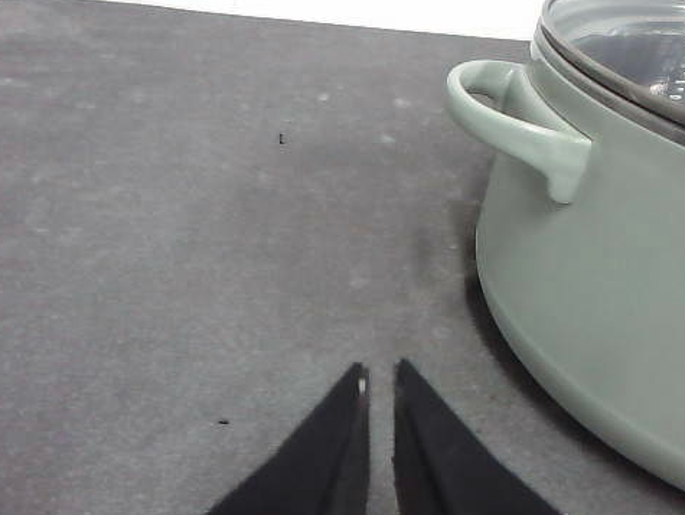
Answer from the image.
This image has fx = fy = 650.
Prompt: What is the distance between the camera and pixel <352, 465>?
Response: Roughly 95 mm

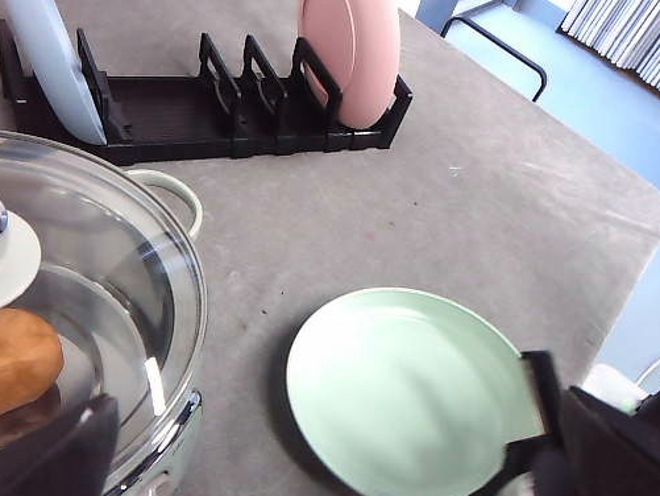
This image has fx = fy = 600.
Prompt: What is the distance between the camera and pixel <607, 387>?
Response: Roughly 582 mm

